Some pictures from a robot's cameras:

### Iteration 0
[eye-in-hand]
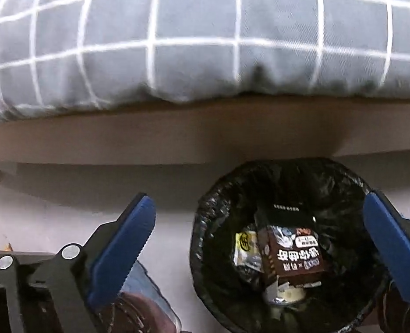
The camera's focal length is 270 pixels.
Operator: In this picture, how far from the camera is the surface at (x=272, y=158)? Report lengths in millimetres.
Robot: Around 375 mm

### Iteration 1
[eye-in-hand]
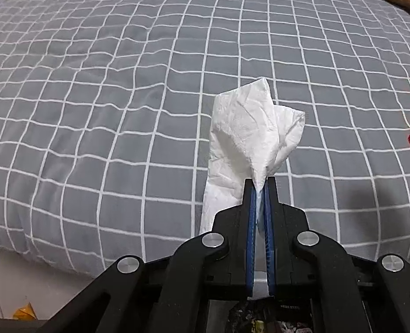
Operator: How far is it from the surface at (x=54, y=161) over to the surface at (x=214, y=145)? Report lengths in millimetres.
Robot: Around 250 mm
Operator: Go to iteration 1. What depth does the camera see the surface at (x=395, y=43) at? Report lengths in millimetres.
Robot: Around 392 mm
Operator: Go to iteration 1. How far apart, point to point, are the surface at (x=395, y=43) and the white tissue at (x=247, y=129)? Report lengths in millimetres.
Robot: Around 492 mm
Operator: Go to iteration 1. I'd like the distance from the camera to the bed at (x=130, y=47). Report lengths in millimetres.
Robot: Around 380 mm
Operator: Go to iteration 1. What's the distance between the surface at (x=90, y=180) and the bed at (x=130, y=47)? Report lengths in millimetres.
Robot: Around 223 mm
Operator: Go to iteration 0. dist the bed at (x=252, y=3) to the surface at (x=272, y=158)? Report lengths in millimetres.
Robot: Around 269 mm
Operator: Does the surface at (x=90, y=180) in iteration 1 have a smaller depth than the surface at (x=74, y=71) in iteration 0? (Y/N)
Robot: N
